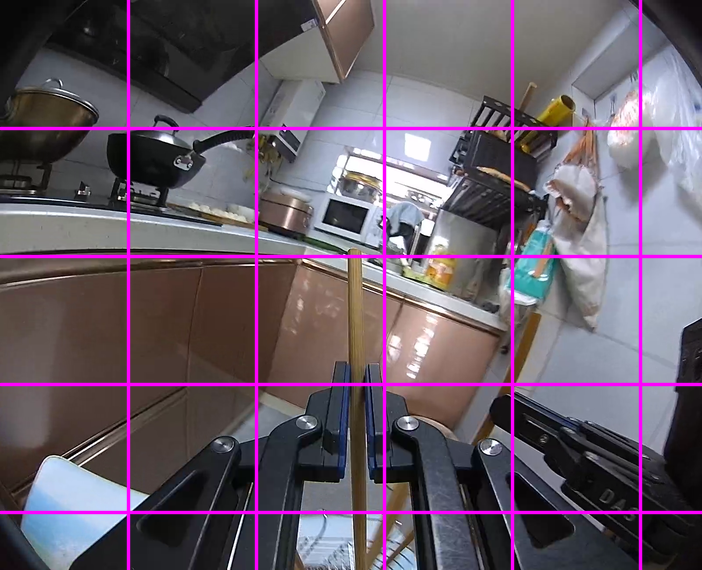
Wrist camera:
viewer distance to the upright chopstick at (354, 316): 13.2 cm
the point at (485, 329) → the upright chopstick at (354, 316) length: 102.6 cm
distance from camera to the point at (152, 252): 34.5 cm
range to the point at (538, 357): 82.0 cm
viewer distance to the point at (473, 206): 123.2 cm
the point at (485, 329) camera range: 100.7 cm
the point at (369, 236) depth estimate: 152.6 cm
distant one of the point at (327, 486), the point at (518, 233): The point at (518, 233)
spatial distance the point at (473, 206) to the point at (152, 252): 134.4 cm
